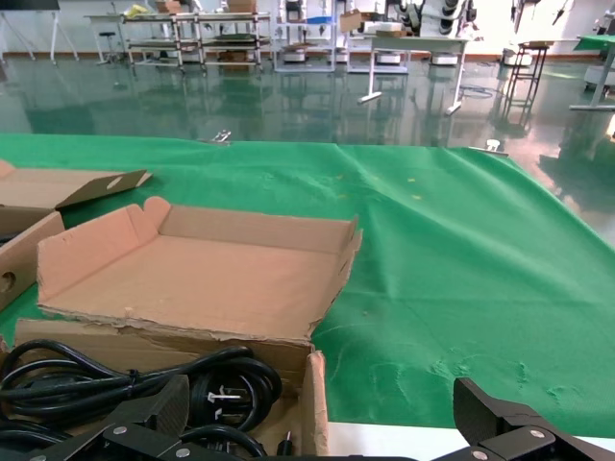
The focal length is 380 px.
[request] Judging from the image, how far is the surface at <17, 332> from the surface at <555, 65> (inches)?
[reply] 243.3 in
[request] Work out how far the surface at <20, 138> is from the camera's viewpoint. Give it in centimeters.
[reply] 77.2 cm
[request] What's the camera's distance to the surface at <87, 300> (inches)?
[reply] 12.5 in
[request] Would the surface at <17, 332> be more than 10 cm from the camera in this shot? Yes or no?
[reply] yes
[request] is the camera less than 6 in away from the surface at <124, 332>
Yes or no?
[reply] no
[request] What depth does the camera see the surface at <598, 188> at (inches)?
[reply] 83.1 in
